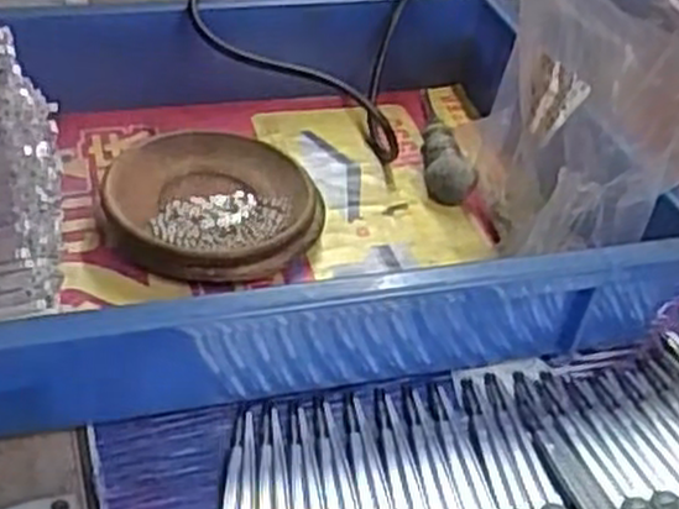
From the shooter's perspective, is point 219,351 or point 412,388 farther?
point 412,388

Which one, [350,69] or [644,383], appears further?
[350,69]

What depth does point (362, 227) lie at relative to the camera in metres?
0.549

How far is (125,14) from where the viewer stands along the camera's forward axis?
57.3cm

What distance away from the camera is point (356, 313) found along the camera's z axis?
16.29 inches

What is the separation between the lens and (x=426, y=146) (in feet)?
1.957

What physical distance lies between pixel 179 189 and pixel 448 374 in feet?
0.590

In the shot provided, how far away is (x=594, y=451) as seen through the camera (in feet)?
1.428

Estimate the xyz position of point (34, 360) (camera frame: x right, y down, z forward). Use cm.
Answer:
(-12.1, 4.2, 37.8)

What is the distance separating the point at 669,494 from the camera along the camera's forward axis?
0.416 meters

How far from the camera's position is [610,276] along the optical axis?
43.8 cm

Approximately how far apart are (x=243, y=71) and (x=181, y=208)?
4.21 inches

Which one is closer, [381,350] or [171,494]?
[171,494]

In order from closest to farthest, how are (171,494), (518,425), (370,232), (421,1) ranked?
1. (171,494)
2. (518,425)
3. (370,232)
4. (421,1)

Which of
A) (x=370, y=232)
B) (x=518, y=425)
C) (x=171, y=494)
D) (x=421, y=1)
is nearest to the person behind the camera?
(x=171, y=494)

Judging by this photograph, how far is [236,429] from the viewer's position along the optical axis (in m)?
0.439

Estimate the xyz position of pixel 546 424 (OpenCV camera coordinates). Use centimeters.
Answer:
(9.6, 7.9, 45.2)

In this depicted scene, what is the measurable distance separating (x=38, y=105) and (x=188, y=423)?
20.1cm

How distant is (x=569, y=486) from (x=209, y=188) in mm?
248

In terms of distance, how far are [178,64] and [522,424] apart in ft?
0.980

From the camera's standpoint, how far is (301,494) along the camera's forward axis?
414mm

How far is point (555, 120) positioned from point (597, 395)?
0.467 feet

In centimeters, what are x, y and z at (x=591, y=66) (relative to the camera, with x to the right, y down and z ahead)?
(13.5, -10.1, 51.4)
